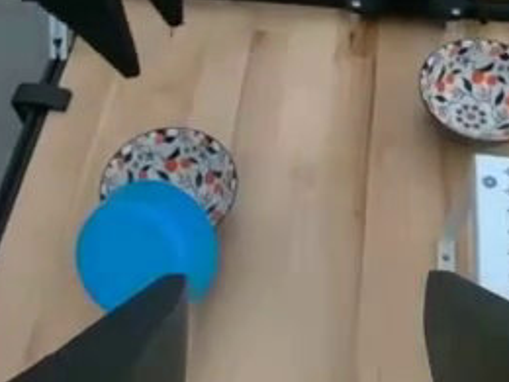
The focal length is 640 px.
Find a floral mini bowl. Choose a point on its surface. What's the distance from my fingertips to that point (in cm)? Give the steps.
Where the fingertips would meet: at (311, 298), depth ≈ 10.9 cm
Floral mini bowl: at (484, 85), depth ≈ 63.5 cm
Ahead = object depth − fingertip depth = 63.5 − 10.9 = 52.6 cm
Right of the fingertips ≈ 22.5 cm
Down from the fingertips ≈ -12.4 cm
Straight-line distance = √(ahead² + right² + down²) = √(52.6² + 22.5² + (-12.4)²) = 58.5 cm
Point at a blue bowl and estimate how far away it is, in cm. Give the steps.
Pixel: (145, 238)
Edge pixels: (77, 251), (213, 236)
Span in pixels = √((213 − 77)² + (251 − 236)²) = 137 px
True span ≈ 10.9 cm
Distance from the camera = focal length × true span ÷ span in pixels = 640 × 10.9 ÷ 137 = 50.9 cm
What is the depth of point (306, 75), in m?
0.675
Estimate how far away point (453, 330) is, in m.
0.092
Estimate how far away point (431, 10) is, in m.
0.687
